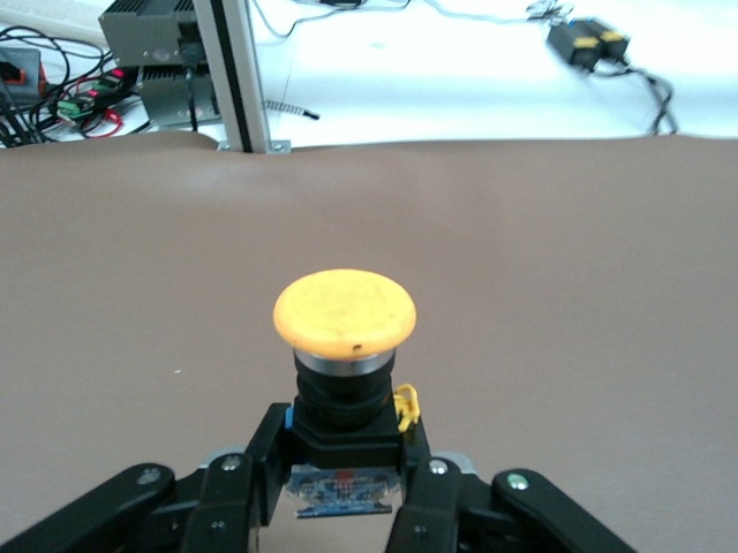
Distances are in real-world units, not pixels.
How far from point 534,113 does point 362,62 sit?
0.270 metres

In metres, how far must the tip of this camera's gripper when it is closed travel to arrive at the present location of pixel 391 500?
0.029

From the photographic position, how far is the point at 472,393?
296 millimetres

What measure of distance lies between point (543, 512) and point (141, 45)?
1.877 feet

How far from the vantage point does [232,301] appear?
34.4cm

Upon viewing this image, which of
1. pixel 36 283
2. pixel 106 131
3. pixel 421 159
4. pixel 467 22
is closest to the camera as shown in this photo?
pixel 36 283

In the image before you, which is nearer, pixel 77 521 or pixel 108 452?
pixel 77 521

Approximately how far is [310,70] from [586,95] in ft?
1.284

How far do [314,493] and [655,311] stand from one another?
317mm

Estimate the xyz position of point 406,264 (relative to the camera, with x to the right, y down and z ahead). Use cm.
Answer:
(2.8, -1.4, 37.3)

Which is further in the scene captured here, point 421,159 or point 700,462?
point 421,159

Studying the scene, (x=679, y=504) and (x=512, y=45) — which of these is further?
(x=512, y=45)

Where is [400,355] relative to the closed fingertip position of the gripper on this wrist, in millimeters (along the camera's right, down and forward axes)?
(30, -10, 150)

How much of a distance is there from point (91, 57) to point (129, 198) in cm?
39.0

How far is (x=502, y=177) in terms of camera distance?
1.504ft

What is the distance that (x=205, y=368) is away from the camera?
30.4cm

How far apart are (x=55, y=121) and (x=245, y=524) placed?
1.954 ft

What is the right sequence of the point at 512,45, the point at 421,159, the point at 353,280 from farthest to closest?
the point at 512,45 > the point at 421,159 > the point at 353,280

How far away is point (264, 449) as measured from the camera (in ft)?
0.425

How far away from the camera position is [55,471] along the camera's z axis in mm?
257

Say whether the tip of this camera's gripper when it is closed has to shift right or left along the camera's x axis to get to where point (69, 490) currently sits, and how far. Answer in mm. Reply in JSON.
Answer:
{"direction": "left", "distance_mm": 161}

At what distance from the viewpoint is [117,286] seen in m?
0.352

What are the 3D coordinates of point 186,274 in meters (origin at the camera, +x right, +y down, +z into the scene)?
(-0.151, -0.005, 0.361)

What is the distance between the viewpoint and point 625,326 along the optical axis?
1.097ft

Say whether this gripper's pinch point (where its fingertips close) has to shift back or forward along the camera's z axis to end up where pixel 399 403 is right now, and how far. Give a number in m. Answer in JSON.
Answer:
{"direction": "back", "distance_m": 0.018}

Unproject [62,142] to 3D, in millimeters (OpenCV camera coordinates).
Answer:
(-339, -152, 485)

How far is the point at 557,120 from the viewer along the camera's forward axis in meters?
0.566
